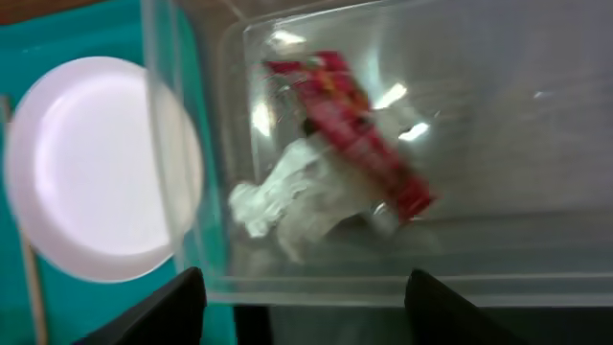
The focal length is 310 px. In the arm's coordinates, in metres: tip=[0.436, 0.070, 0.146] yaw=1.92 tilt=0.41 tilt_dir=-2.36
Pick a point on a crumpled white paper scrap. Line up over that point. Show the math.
Crumpled white paper scrap: pixel (288, 205)
Where the gripper would land: (331, 221)
Offset right in the picture ≈ -0.025 m
Offset up in the picture ≈ 0.009 m
Picture right, in the arm's axes = (cos(yaw), sin(yaw)) = (cos(1.92), sin(1.92)) = (-0.342, 0.940)
Picture up, in the arm's axes = (-sin(yaw), cos(yaw)) = (-0.940, -0.342)
Move = offset right × picture right + offset up × picture up = -0.025 × (-0.342, 0.940) + 0.009 × (-0.940, -0.342) = (0.000, -0.027) m
New position = tip + move = (0.436, 0.070) + (0.000, -0.027) = (0.436, 0.043) m
Length of the move = √(0.000² + (-0.027)²) = 0.027 m
Lined up before moving (within 0.02 m)? 0.027 ≥ 0.02, so no
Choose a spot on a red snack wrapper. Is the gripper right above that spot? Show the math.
Red snack wrapper: pixel (354, 129)
Where the gripper would land: (331, 221)
Offset right in the picture ≈ 0.013 m
Offset up in the picture ≈ 0.053 m
Picture right, in the arm's axes = (cos(yaw), sin(yaw)) = (cos(1.92), sin(1.92)) = (-0.342, 0.940)
Picture up, in the arm's axes = (-sin(yaw), cos(yaw)) = (-0.940, -0.342)
Move = offset right × picture right + offset up × picture up = 0.013 × (-0.342, 0.940) + 0.053 × (-0.940, -0.342) = (-0.054, -0.006) m
New position = tip + move = (0.436, 0.070) + (-0.054, -0.006) = (0.382, 0.064) m
Length of the move = √((-0.054)² + (-0.006)²) = 0.054 m
Lined up (within 0.02 m)? 0.054 ≥ 0.02, so no
